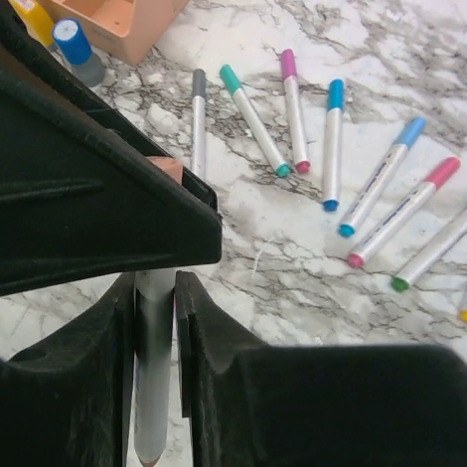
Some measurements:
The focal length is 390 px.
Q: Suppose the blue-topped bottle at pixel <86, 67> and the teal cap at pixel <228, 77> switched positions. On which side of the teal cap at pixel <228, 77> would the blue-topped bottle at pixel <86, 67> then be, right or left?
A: right
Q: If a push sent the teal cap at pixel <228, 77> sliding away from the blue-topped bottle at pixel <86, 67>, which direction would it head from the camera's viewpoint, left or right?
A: right
